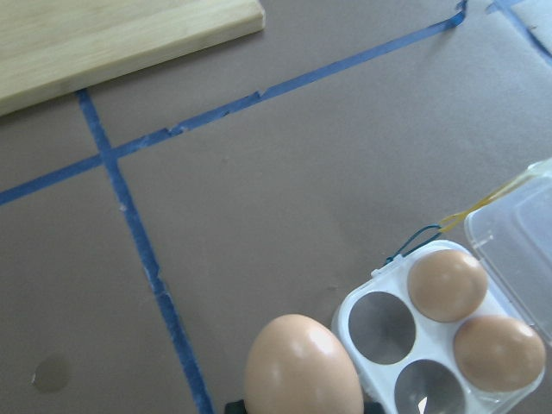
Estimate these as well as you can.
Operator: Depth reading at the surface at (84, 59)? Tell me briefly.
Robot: It's about 12.7 in away.
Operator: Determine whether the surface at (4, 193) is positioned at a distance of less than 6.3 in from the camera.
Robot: No.
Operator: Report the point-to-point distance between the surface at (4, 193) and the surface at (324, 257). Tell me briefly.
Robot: That's roughly 9.4 in.
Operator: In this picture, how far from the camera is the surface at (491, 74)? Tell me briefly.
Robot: Roughly 14.5 in.
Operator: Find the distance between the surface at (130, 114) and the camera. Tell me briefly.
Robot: 12.8 in.
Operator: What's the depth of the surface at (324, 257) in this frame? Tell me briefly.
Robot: Depth: 11.5 in.
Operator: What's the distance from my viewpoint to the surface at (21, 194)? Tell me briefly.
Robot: The surface at (21, 194) sits about 11.6 in away.
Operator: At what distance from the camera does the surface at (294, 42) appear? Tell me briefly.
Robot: 14.4 in, roughly.
